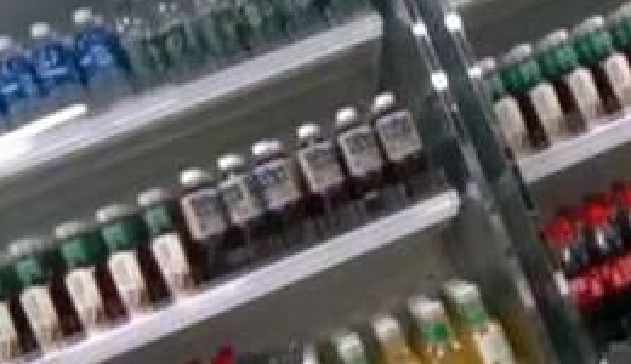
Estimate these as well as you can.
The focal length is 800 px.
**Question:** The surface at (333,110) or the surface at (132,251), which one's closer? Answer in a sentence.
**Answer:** The surface at (132,251) is in front.

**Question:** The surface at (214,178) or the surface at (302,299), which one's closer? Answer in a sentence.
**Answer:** The surface at (214,178) is in front.

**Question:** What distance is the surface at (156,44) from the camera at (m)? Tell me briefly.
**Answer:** Somewhere near 1.35 m.

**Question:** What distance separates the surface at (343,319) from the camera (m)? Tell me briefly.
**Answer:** Approximately 1.51 m.

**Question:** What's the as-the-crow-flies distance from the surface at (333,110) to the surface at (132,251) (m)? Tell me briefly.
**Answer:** approx 0.49 m

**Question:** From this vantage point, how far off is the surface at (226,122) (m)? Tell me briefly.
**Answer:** About 1.47 m.

